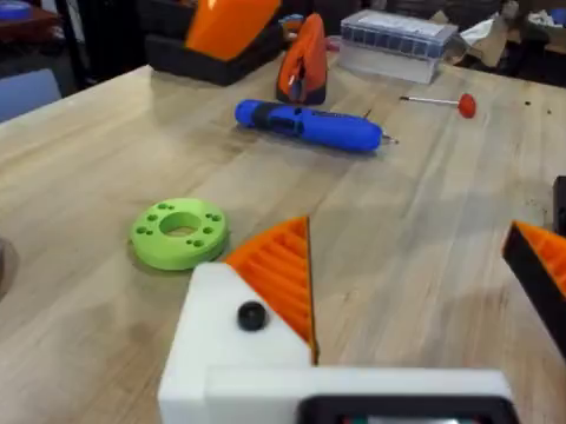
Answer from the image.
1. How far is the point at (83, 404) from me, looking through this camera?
0.291 m
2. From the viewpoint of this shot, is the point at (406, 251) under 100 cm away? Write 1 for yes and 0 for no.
1
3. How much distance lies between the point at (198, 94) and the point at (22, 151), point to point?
0.269 m
